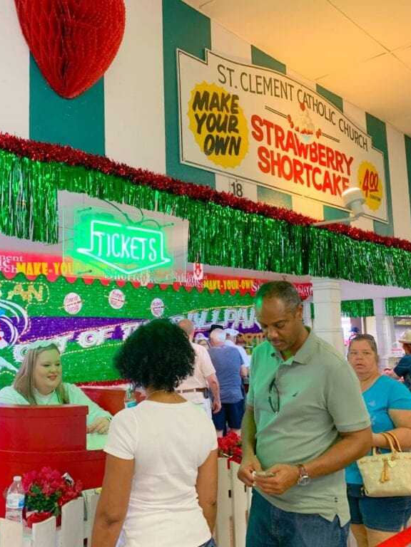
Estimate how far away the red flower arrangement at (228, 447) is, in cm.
272.3
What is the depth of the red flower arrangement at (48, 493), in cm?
206.4
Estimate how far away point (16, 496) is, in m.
2.111
